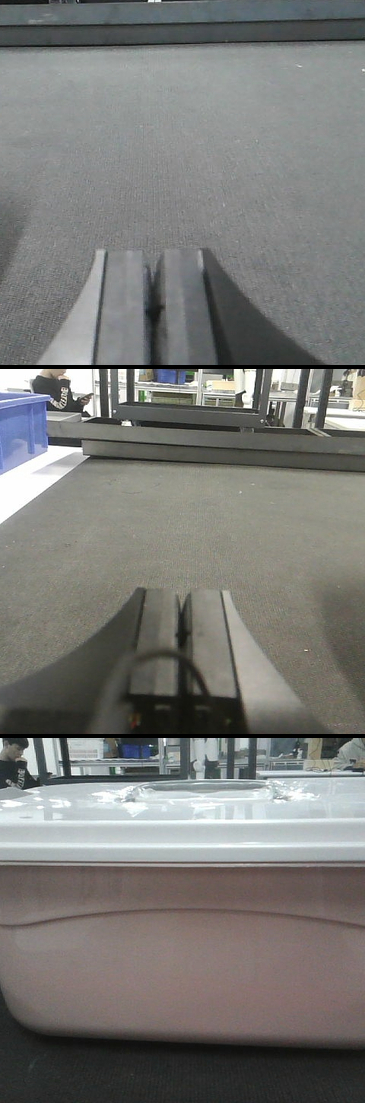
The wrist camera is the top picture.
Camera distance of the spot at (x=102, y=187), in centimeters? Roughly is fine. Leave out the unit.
42

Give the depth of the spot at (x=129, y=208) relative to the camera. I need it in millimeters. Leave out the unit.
391

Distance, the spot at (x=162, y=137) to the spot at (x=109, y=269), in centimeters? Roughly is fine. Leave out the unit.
43

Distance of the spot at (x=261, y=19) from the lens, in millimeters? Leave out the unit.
935

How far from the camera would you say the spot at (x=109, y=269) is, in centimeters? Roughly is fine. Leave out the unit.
10

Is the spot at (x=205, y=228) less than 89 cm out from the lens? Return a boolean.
true

